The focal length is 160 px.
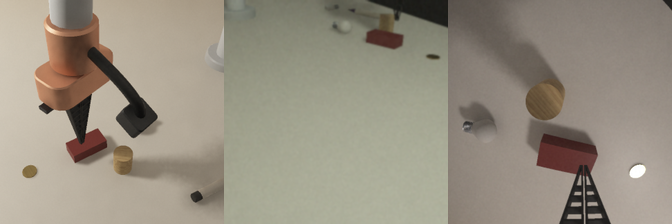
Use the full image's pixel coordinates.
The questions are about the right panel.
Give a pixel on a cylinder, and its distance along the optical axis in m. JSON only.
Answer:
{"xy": [545, 99], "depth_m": 0.128}

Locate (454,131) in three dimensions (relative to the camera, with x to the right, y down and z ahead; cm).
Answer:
(-15.2, 2.2, 19.2)

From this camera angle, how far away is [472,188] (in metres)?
0.23

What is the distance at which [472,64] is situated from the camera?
162 mm

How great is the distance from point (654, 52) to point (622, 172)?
0.523 ft

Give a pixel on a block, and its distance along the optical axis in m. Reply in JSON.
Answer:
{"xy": [565, 155], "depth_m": 0.165}

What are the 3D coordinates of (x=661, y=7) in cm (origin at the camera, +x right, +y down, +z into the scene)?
(10.6, -12.2, 12.5)

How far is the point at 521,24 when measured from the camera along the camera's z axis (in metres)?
0.15

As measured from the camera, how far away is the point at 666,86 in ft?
0.50

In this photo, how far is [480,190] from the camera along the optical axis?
225 millimetres

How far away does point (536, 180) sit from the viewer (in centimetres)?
20.5

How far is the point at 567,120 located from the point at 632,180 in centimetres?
13.1

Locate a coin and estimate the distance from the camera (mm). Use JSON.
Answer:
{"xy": [637, 170], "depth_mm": 187}

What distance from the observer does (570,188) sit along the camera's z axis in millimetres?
206

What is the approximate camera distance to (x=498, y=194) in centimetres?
22.4
